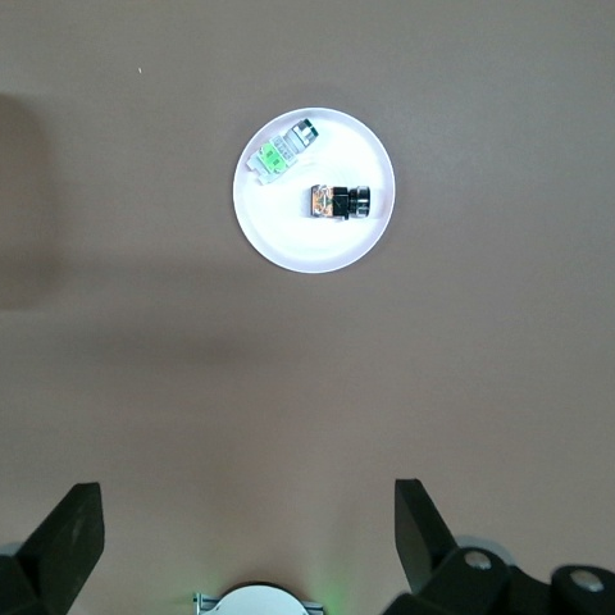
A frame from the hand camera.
[request] the green component near x=270, y=156 less than 24 cm from the end effector fingertips
[reply] No.
